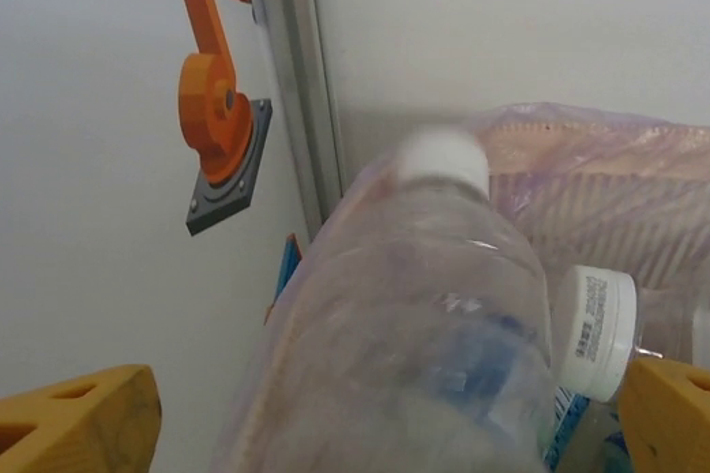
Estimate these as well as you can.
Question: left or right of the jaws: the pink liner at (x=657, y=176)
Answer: For the pink liner at (x=657, y=176), it's right.

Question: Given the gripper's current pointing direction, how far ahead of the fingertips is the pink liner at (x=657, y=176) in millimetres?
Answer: Around 125 mm to go.

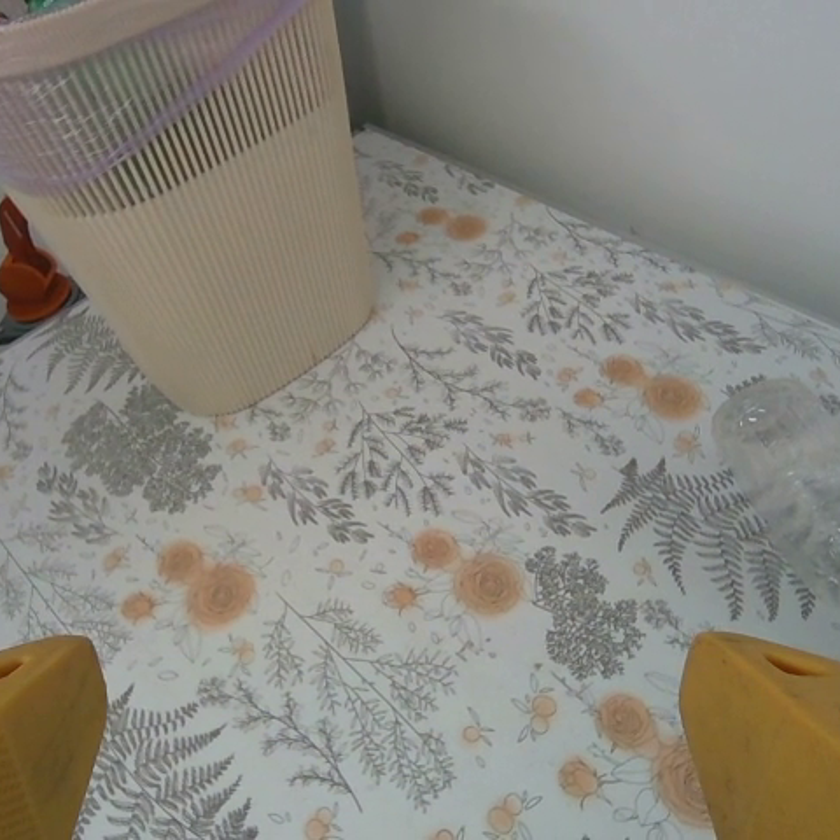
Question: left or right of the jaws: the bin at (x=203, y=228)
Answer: For the bin at (x=203, y=228), it's left.

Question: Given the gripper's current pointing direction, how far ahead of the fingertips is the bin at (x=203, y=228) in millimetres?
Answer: Around 364 mm to go.

